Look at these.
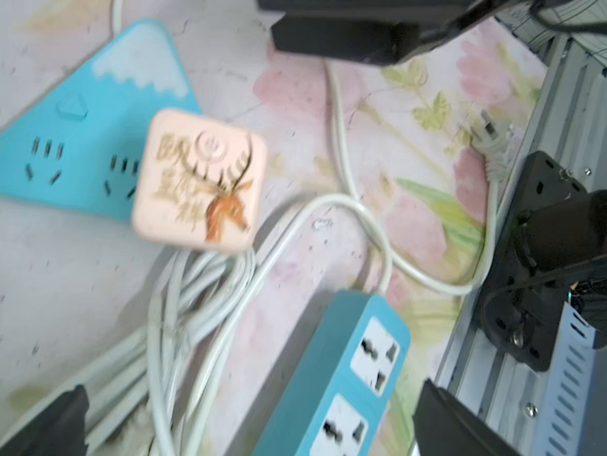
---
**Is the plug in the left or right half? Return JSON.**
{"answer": "left"}

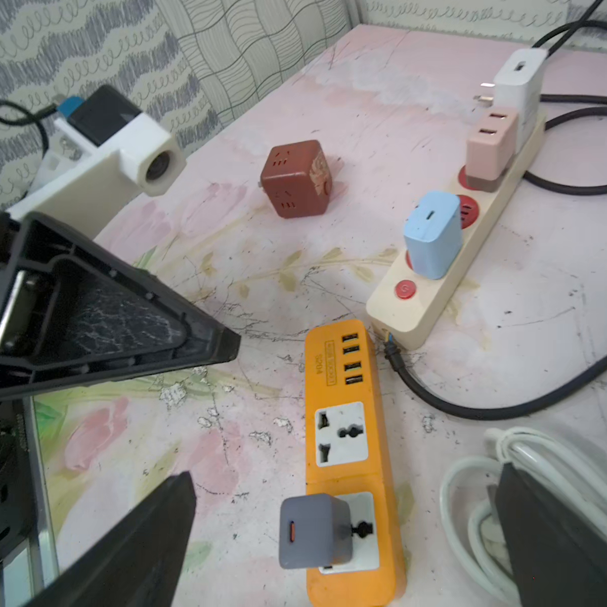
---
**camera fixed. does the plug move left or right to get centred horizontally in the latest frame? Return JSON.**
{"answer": "left"}

